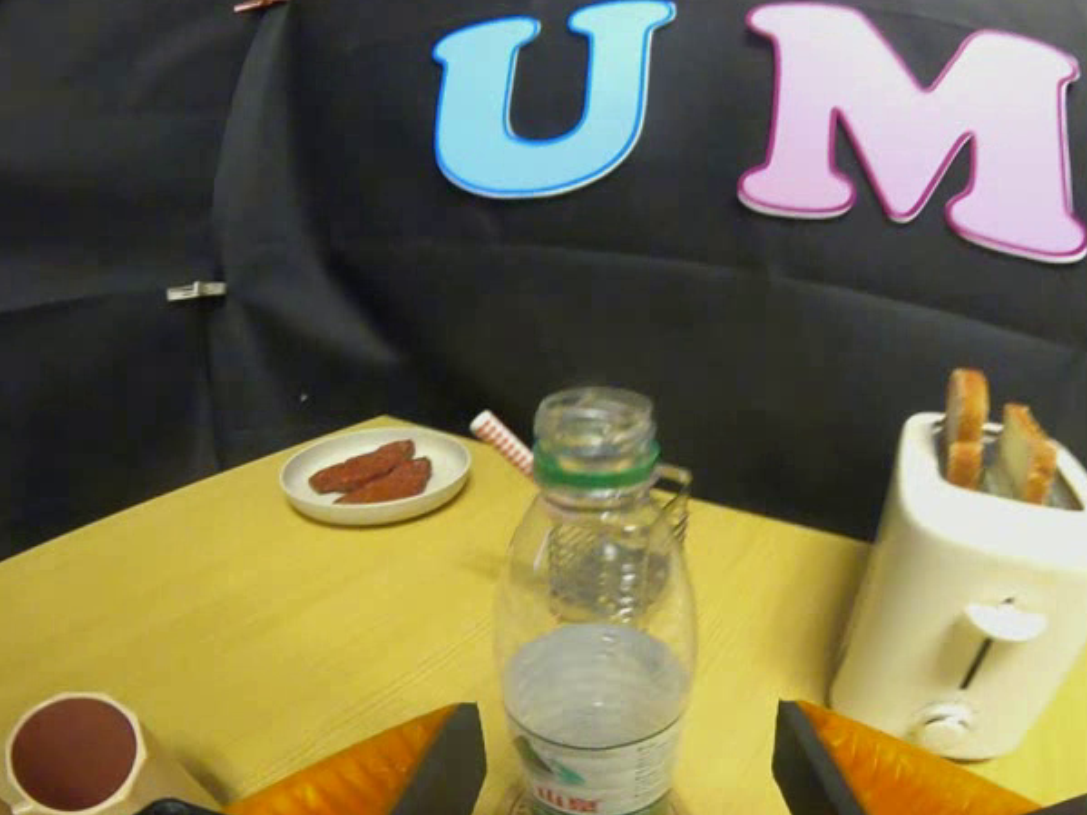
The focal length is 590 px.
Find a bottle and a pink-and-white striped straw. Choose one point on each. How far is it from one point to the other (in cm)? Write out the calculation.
Bottle: pixel (592, 610), depth ≈ 14.0 cm
Pink-and-white striped straw: pixel (487, 423), depth ≈ 32.0 cm
Offset across the image ≈ 10.0 cm
Depth offset = 32.0 - 14.0 = 18.0 cm
Total distance = √(offset across the image² + depth offset²) = √(10.0² + 18.0²) = 20.6 cm
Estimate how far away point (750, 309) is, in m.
0.56
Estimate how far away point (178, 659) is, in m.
0.30
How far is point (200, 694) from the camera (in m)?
0.27
